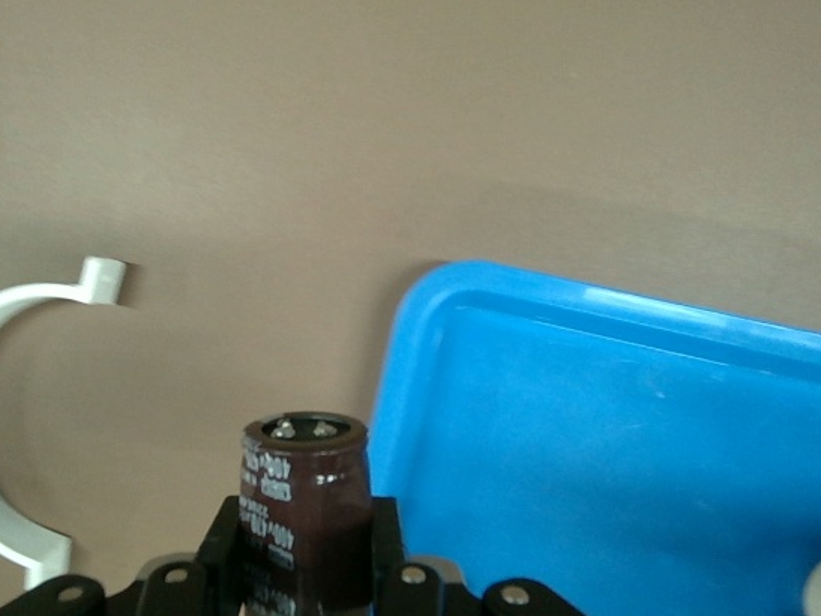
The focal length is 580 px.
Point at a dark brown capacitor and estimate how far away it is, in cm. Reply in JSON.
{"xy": [305, 487], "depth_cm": 12.8}
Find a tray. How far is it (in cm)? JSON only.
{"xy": [613, 446], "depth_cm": 30.2}
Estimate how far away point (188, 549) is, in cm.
34.2
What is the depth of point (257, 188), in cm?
31.2
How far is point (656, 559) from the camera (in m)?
0.306
